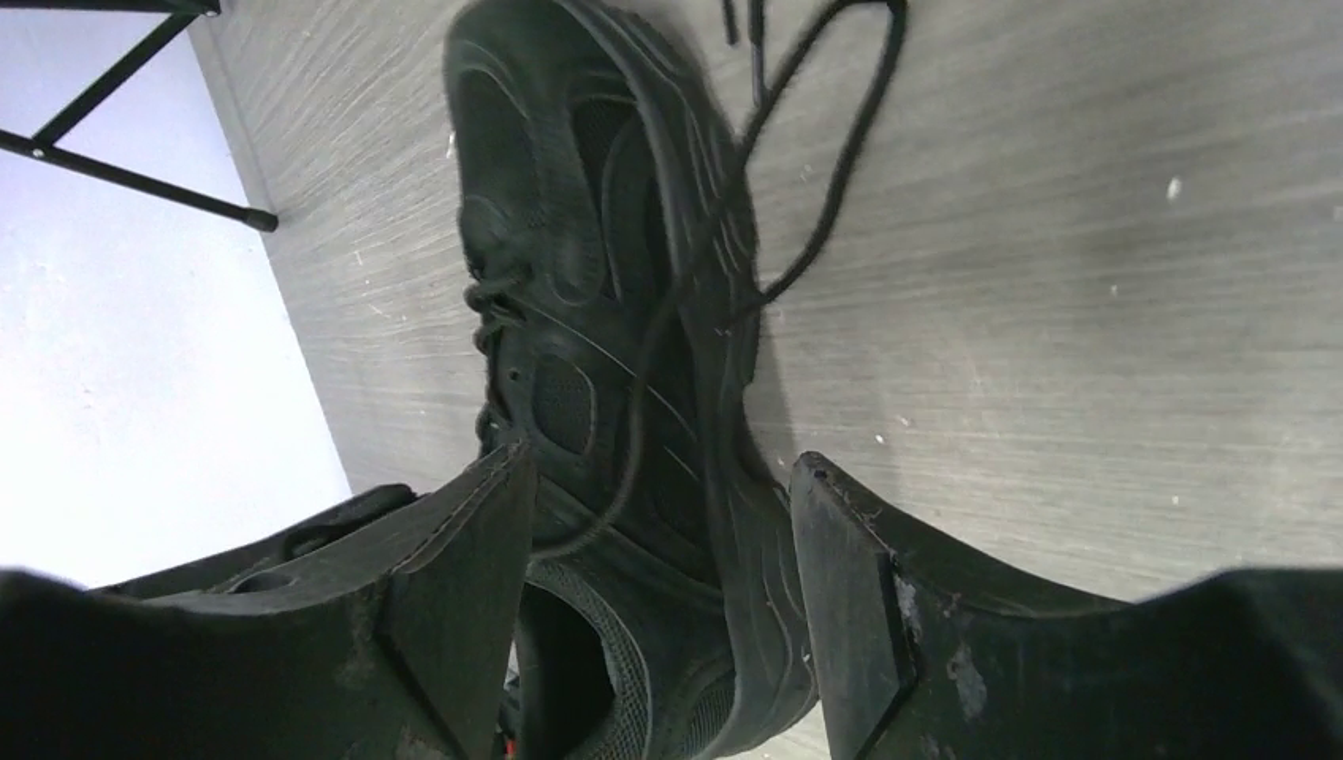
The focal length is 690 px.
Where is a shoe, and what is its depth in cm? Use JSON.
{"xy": [664, 665], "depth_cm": 20.7}
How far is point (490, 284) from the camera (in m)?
0.21
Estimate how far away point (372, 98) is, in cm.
39.6
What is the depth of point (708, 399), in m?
0.23
